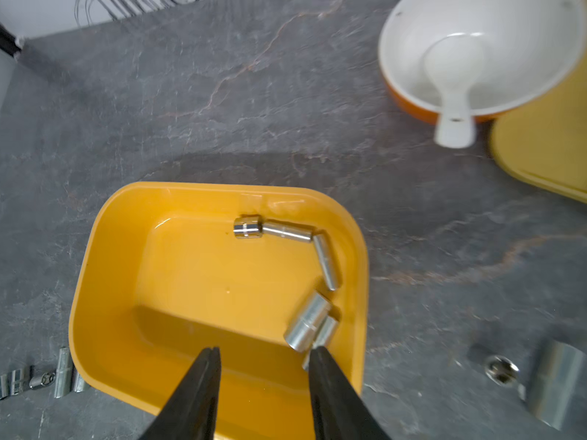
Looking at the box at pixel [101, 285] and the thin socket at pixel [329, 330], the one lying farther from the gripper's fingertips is the box.
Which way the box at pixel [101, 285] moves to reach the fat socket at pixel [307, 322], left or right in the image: right.
